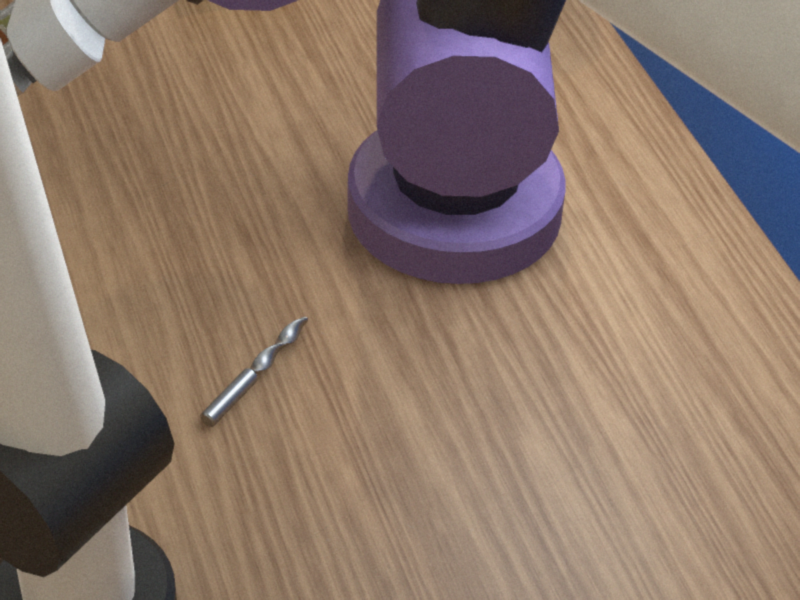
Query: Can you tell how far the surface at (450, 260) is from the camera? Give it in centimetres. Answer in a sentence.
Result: The surface at (450, 260) has a depth from the camera of 108.2 centimeters.
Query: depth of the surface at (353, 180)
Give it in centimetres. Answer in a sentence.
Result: Relative to the camera, the surface at (353, 180) sits at a depth of 111.7 centimeters.
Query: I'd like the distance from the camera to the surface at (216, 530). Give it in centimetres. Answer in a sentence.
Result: The distance between the lens and the surface at (216, 530) is 95.6 centimeters.
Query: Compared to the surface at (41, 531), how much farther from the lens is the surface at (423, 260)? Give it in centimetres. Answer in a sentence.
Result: The range offset of the surface at (423, 260) beyond the surface at (41, 531) is 31.2 centimeters.
